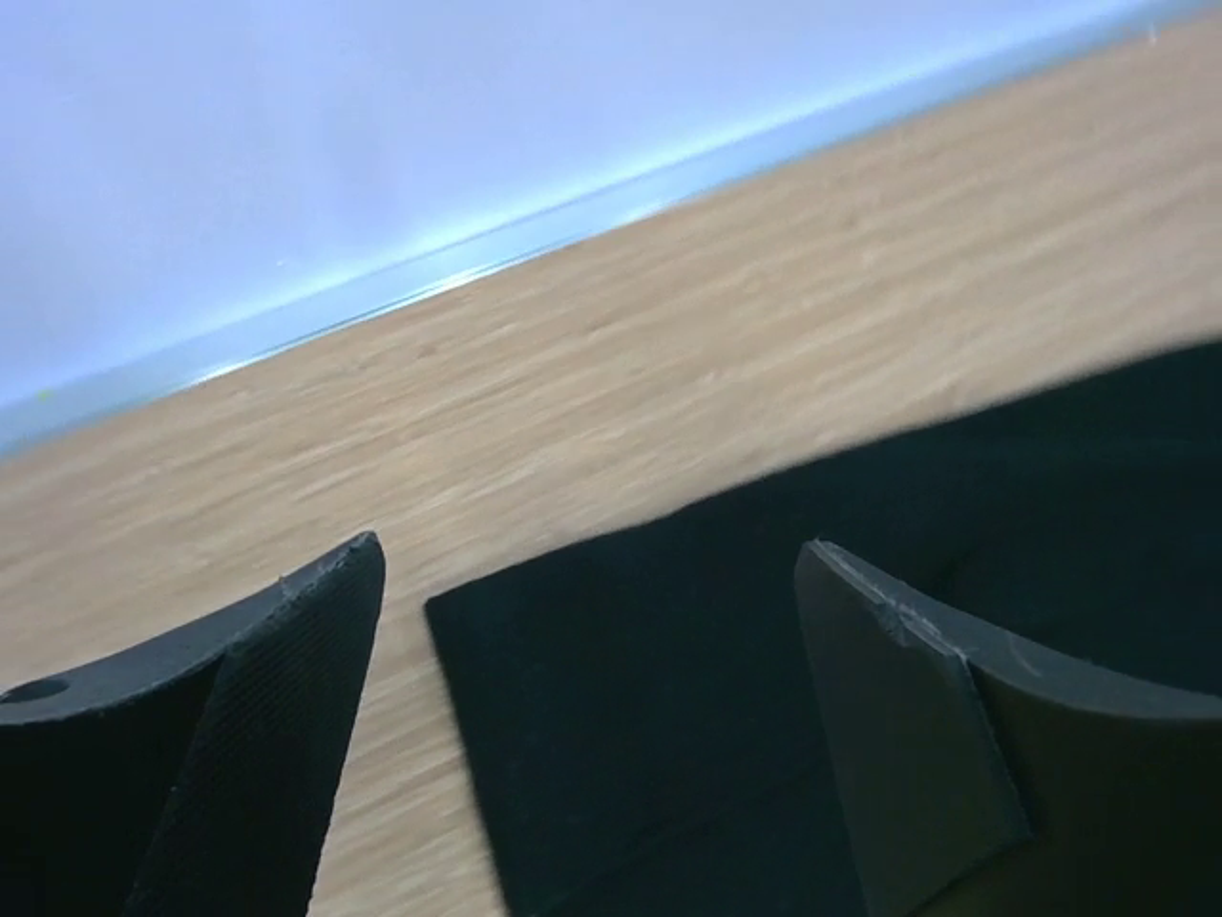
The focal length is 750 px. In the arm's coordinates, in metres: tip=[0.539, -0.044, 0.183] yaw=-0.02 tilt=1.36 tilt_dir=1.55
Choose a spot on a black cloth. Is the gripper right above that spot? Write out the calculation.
Black cloth: pixel (625, 667)
Going straight down, the gripper lands at: (612, 699)
Offset right in the picture ≈ 0.006 m
Offset up in the picture ≈ 0.012 m
Picture right, in the arm's axes = (cos(yaw), sin(yaw)) = (cos(-0.02), sin(-0.02)) = (1.000, -0.020)
Picture up, in the arm's axes = (-sin(yaw), cos(yaw)) = (0.020, 1.000)
Move = offset right × picture right + offset up × picture up = 0.006 × (1.000, -0.020) + 0.012 × (0.020, 1.000) = (0.006, 0.012) m
Target = tip + move = (0.539, -0.044) + (0.006, 0.012) = (0.545, -0.032) m
Length of the move = √(0.006² + 0.012²) = 0.013 m
Lined up (within 0.02 m)? 0.013 < 0.02, so yes
